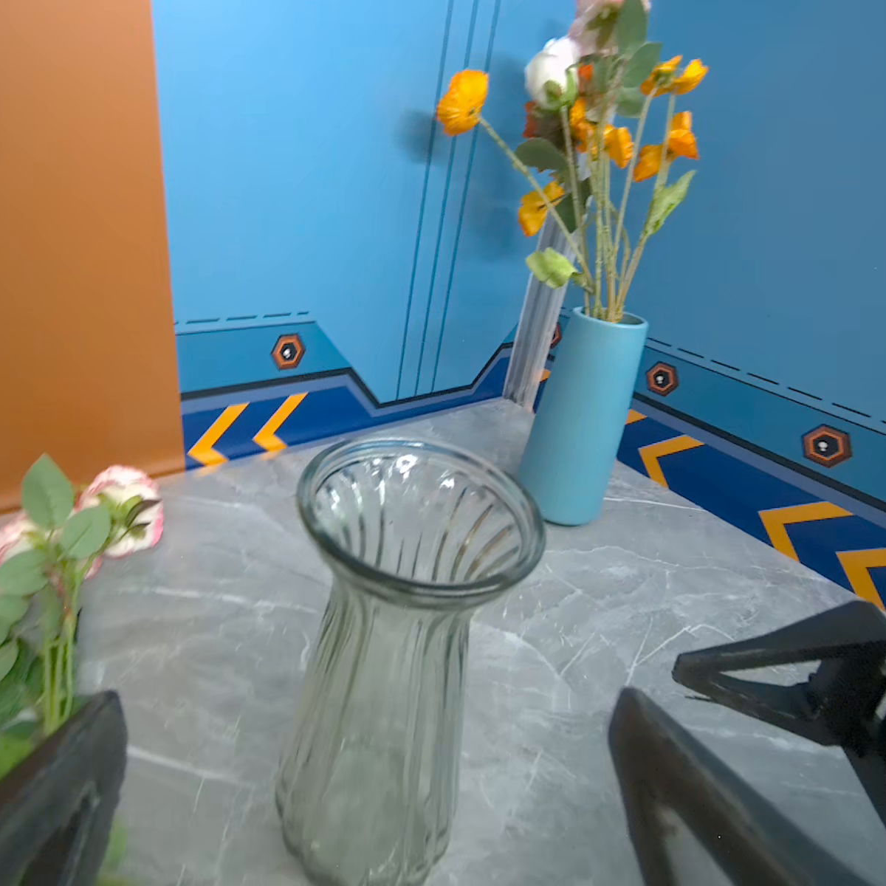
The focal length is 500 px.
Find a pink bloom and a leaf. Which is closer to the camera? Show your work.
Pink bloom: pixel (124, 484), depth ≈ 45.1 cm
Leaf: pixel (45, 484), depth ≈ 38.5 cm
Depths: 38.5 < 45.1
Closer to the camera: leaf
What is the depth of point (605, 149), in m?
0.527
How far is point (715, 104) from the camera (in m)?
0.610
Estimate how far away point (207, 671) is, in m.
0.366
